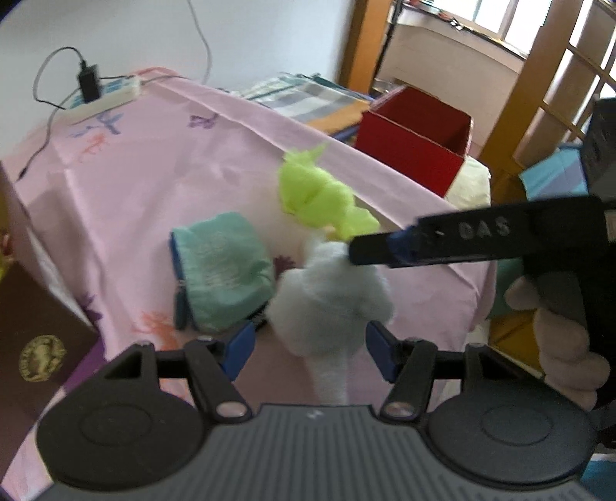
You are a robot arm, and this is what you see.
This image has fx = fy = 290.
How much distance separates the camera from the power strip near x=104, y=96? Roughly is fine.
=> 365 mm
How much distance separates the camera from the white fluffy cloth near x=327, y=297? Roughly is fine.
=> 157 mm
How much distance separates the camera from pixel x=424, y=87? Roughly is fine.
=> 2075 mm
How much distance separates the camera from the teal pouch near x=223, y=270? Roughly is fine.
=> 224 mm
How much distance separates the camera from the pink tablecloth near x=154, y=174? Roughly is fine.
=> 295 mm
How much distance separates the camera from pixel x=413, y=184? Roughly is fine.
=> 346 mm
